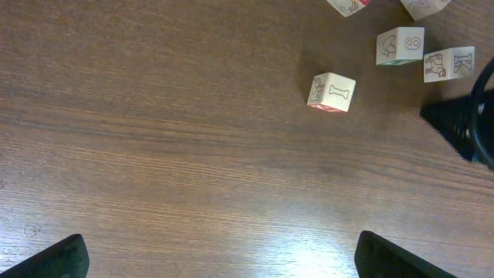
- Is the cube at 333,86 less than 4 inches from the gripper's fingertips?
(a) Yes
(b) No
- (b) No
